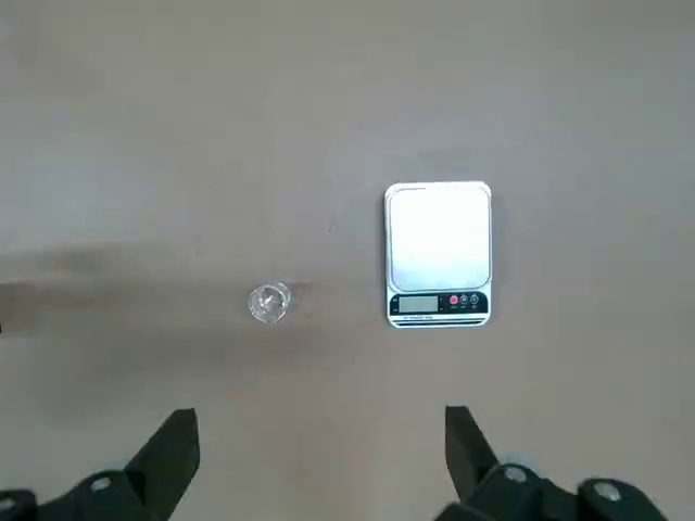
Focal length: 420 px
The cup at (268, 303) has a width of 0.062 metres.
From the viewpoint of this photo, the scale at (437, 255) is 0.574 metres away.
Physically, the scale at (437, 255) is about 0.202 metres in length.
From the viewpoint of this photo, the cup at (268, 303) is 0.617 metres away.
